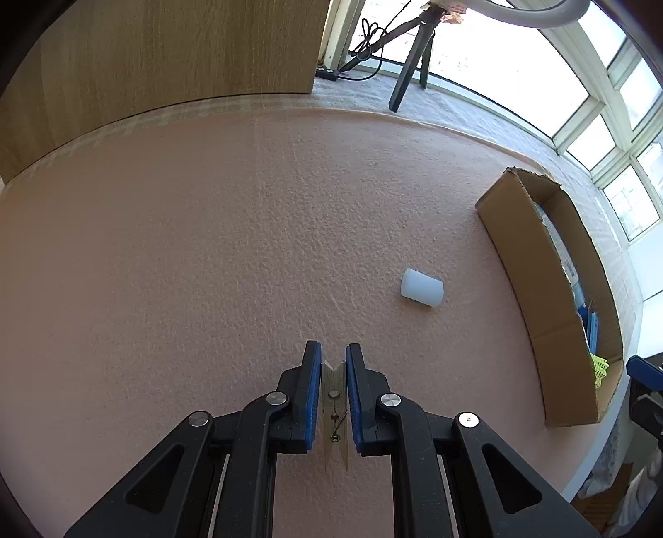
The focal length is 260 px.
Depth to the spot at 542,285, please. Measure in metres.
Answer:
0.167 metres
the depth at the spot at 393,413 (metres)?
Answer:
0.070 metres
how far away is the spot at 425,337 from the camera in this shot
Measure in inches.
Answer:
6.4 inches
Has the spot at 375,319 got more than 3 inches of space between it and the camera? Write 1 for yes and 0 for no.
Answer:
1
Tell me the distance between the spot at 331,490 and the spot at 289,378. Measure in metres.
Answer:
0.087 metres
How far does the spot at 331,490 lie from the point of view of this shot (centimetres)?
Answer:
11.2 centimetres
